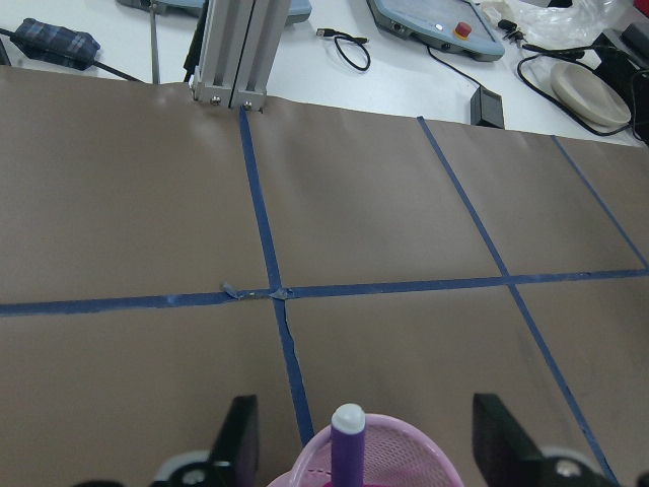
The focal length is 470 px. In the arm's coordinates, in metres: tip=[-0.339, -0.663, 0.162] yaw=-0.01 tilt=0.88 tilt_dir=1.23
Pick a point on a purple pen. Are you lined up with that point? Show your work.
Purple pen: pixel (348, 420)
Spot straight below the gripper: (305, 464)
Gap right in the picture ~ 0.012 m
Gap up in the picture ~ 0.013 m
Picture right, in the arm's axes = (cos(yaw), sin(yaw)) = (cos(-0.01), sin(-0.01)) = (1.000, -0.010)
Picture up, in the arm's axes = (-sin(yaw), cos(yaw)) = (0.010, 1.000)
Move = gap right * picture right + gap up * picture up = 0.012 * (1.000, -0.010) + 0.013 * (0.010, 1.000) = (0.012, 0.013) m
New position = tip + move = (-0.339, -0.663) + (0.012, 0.013) = (-0.327, -0.650) m
Distance to move = sqrt(0.012**2 + 0.013**2) = 0.018 m
Lined up (within 0.02 m)? 0.018 < 0.02, so yes
